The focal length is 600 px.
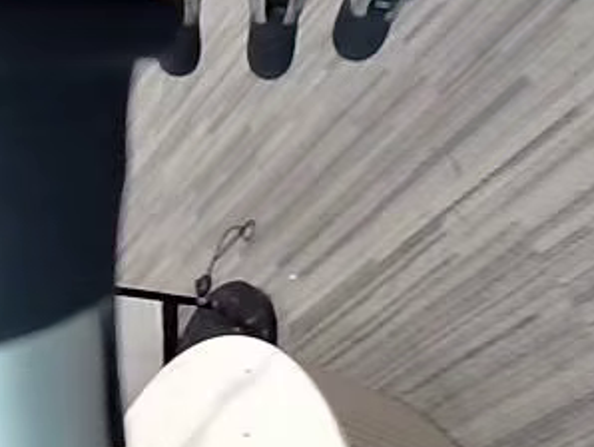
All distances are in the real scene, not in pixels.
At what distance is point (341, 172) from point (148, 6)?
93.8cm

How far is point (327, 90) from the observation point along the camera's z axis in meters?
1.100

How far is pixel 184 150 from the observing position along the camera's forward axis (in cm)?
149.5

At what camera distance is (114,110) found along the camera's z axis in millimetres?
64

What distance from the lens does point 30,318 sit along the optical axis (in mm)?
68

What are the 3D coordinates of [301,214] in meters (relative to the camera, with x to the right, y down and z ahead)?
(0.006, -0.015, 1.029)

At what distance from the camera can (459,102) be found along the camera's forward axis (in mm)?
874

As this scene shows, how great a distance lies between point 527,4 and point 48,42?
35.24 inches

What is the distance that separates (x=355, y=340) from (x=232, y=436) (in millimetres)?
327

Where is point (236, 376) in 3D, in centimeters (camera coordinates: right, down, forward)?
(-6.0, 14.9, 59.5)

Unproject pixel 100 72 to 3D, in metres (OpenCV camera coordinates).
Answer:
(-0.020, -0.015, 0.058)

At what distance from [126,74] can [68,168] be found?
12mm

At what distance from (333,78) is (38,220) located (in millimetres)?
1076

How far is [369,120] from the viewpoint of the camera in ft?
3.245

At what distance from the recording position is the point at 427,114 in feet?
2.971

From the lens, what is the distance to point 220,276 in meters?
1.150

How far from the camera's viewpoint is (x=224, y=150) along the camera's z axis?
133.2cm

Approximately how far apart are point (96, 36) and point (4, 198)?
2.0 cm
